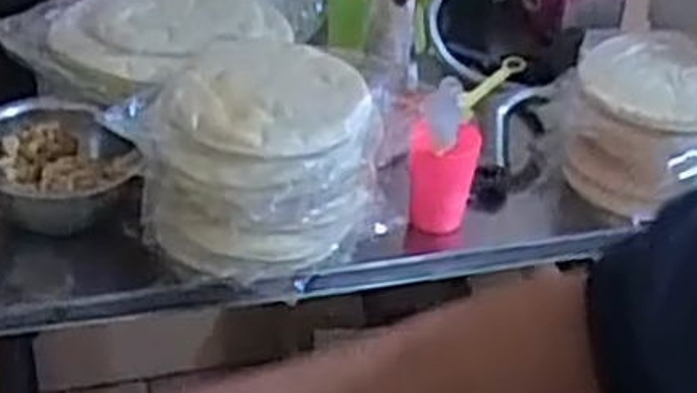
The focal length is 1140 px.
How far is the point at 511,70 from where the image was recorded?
5.162ft

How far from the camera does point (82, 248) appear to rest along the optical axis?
116.2cm

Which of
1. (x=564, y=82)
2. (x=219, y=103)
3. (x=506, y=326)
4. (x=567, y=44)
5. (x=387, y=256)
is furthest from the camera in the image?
(x=567, y=44)

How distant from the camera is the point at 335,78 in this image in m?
1.182

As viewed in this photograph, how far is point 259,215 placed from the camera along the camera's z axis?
1.085 m

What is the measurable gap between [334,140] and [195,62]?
23.2 centimetres

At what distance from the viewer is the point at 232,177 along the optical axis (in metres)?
1.064

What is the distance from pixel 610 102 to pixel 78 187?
0.597m

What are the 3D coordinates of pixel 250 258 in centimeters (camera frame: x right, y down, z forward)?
(-9.7, 6.1, 112.5)

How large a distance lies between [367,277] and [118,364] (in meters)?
0.862

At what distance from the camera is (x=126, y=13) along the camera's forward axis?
136.1 cm

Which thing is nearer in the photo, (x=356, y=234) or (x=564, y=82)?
(x=356, y=234)

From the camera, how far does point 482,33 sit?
173.0 centimetres

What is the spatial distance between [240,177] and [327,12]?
20.44 inches

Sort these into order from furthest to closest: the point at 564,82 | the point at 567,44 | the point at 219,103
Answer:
the point at 567,44, the point at 564,82, the point at 219,103

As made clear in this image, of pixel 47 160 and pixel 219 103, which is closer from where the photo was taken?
pixel 219 103

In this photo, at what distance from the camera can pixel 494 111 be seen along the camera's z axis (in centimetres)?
140.8

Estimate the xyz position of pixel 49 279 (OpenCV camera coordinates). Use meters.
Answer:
(-0.311, 0.086, 1.175)

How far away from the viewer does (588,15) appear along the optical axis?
1718 millimetres

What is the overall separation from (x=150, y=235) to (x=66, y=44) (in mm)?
257

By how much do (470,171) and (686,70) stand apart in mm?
293

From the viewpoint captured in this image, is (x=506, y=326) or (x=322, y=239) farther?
(x=322, y=239)

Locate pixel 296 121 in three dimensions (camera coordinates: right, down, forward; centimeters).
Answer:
(-5.0, -7.3, 111.4)
